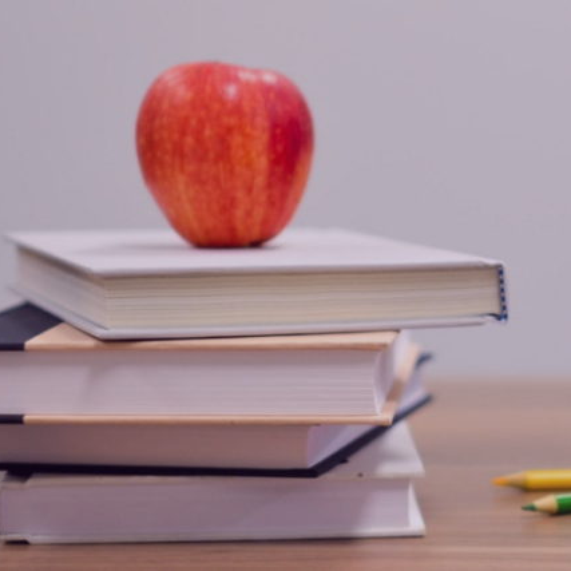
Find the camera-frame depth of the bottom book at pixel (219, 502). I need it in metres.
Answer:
0.798 m
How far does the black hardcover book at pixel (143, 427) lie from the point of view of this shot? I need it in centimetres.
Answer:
79.6 cm
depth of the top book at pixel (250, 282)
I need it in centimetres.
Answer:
79.1 cm
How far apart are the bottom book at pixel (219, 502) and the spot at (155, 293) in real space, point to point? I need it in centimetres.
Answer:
8.8 cm
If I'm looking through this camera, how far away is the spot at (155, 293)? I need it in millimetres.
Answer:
784 mm
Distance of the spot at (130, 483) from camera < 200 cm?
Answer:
Yes
